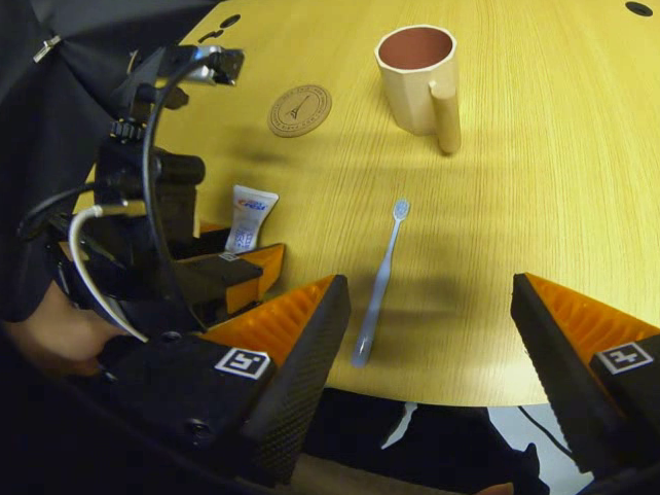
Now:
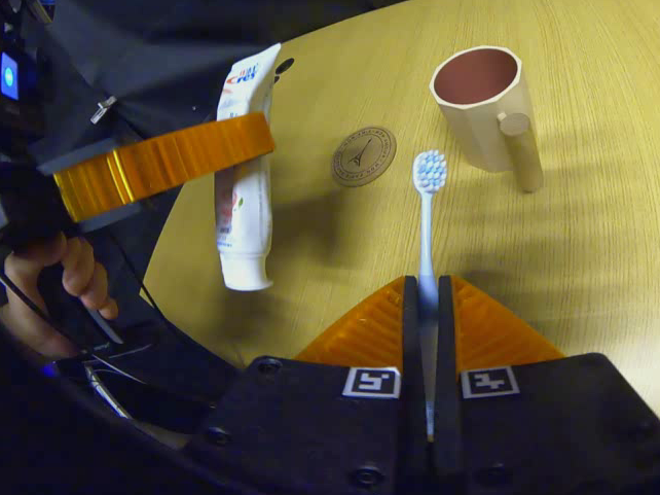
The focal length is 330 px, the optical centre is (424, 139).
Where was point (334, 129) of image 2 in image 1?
[274, 83]
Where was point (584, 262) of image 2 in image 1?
[490, 219]
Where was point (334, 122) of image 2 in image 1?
[274, 80]
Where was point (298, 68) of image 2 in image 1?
[244, 24]
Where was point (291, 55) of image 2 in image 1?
[238, 11]
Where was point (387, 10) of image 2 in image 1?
out of view
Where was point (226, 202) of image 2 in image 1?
moved
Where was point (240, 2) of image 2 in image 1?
out of view
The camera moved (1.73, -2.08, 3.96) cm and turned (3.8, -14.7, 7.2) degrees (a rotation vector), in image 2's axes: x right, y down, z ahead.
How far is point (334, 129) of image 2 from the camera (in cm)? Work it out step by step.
In image 1: (274, 83)
Lens distortion: too large to triangulate
Depth by eye ≈ 44.7 cm
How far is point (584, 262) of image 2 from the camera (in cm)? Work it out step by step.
In image 1: (490, 219)
Lens distortion: too large to triangulate
Depth by eye ≈ 20.9 cm
